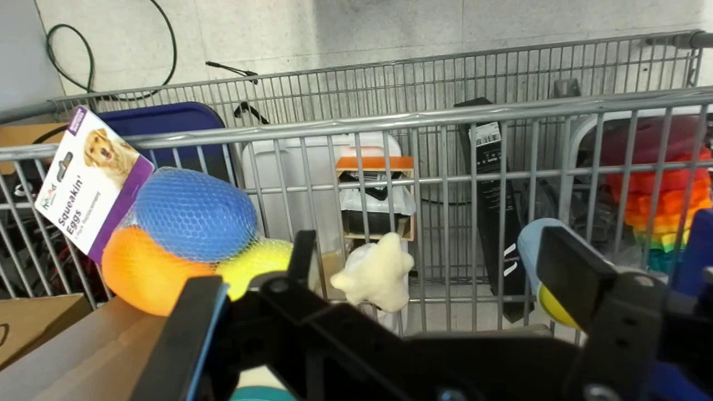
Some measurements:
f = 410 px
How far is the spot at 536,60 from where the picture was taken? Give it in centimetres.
About 89.2 cm.
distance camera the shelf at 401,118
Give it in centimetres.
Maybe 29.5 cm.
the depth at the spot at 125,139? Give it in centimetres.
That's 32.8 cm.
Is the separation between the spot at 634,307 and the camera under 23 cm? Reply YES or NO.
YES
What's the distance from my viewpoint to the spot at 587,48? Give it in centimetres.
That's 87.5 cm.
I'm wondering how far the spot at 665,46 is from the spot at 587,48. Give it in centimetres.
I get 14.1 cm.
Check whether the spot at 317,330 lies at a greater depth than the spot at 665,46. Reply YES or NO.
NO
